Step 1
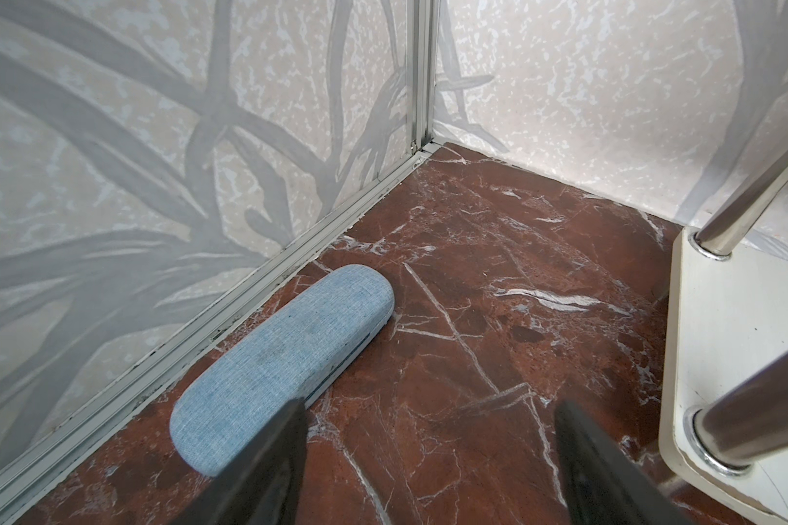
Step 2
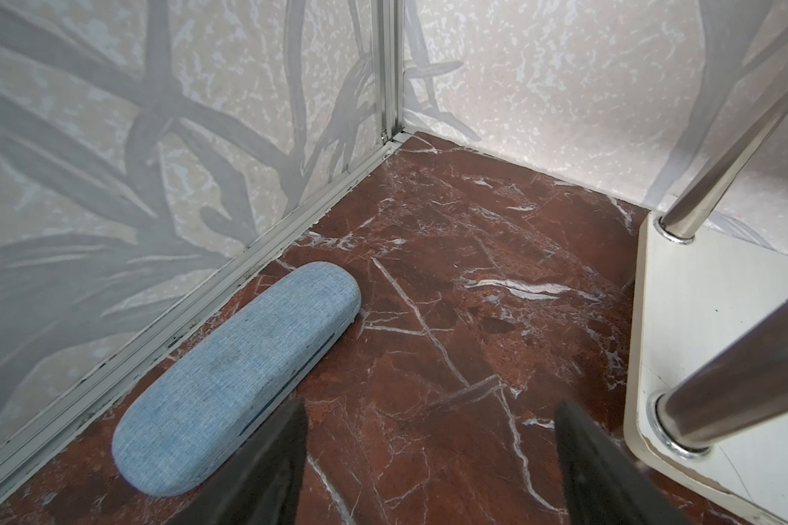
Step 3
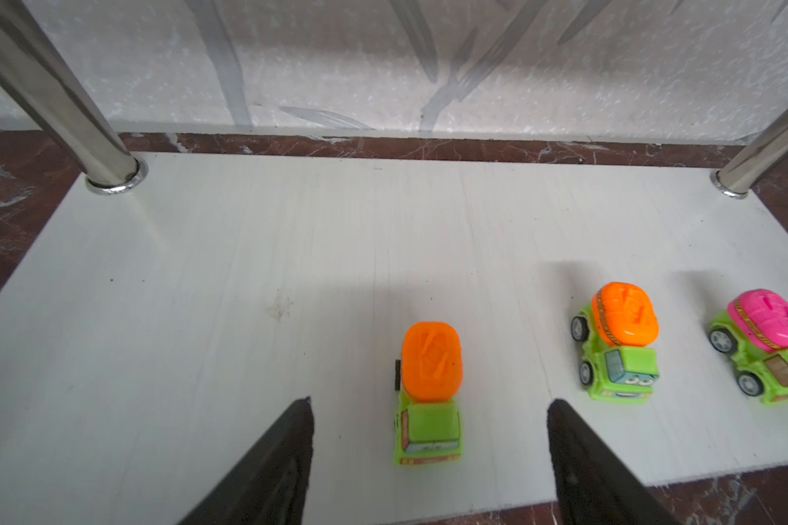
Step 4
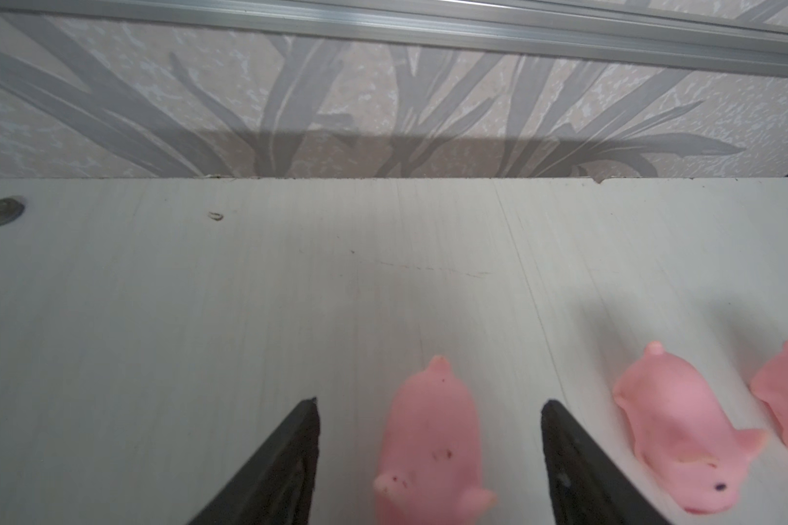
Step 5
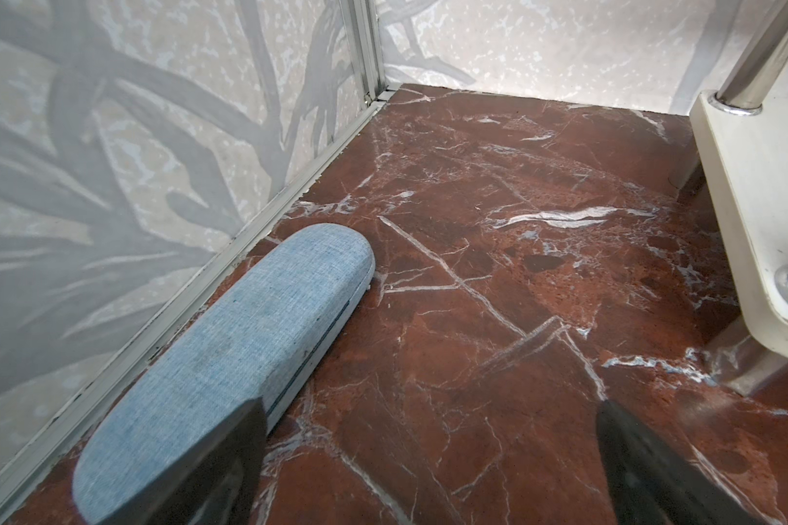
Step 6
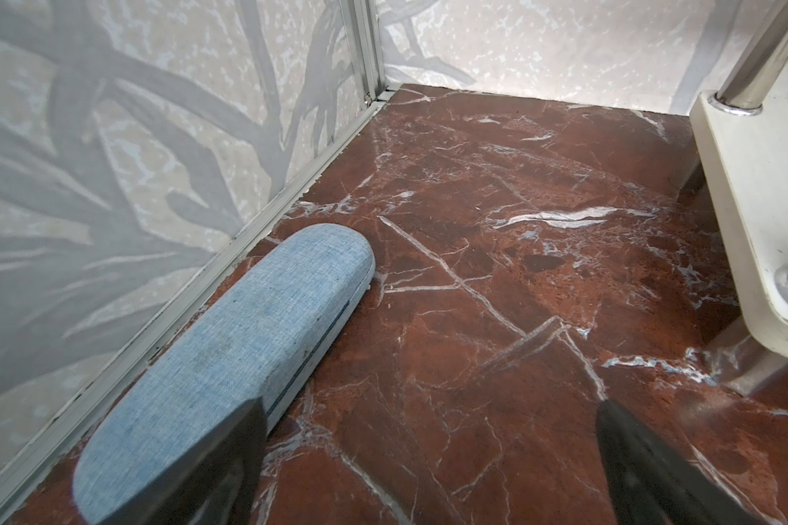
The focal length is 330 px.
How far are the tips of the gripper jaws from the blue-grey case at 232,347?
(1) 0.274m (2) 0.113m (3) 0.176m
(2) 0.113m
